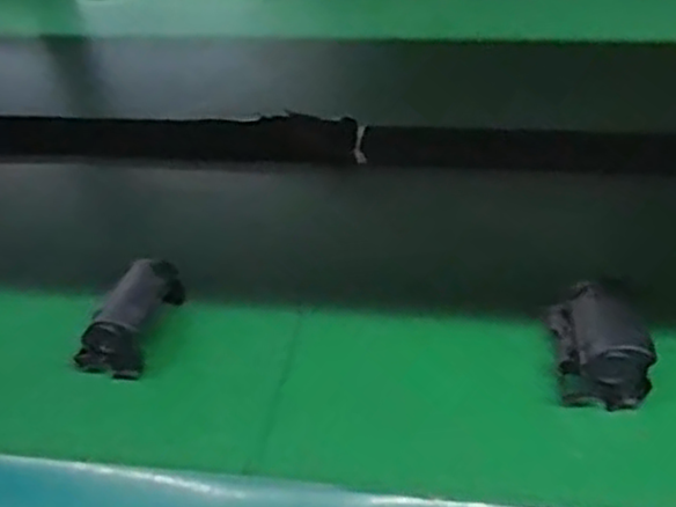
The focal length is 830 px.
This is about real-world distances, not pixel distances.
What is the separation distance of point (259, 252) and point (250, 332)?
0.609ft

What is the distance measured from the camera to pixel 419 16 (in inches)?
34.43

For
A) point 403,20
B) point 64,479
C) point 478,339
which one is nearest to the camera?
point 64,479

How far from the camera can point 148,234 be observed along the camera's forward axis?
70.2 cm

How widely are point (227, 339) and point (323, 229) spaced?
18.7 cm

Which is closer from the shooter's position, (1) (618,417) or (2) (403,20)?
(1) (618,417)

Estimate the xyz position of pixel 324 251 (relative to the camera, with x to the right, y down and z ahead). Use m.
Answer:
(-0.011, -0.001, 0.695)

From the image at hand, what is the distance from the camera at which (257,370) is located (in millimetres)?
508

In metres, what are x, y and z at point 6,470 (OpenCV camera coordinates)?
(-0.178, 0.116, 0.455)

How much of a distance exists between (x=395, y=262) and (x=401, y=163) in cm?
8.3

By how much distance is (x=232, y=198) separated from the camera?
683mm

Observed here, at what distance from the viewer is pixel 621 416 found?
1.501 feet

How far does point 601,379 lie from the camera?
0.453 meters

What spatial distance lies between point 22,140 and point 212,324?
0.327m

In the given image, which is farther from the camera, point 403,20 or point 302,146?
point 403,20

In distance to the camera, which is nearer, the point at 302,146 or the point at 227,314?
the point at 227,314

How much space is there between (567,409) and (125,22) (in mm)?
713

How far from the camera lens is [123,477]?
443mm

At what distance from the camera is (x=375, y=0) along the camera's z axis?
35.23 inches

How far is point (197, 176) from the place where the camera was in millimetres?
679

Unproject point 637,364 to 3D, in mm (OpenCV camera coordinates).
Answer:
(162, 60, 446)

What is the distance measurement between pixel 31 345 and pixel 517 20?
57.5 centimetres

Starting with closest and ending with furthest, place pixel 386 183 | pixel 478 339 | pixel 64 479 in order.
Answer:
1. pixel 64 479
2. pixel 478 339
3. pixel 386 183
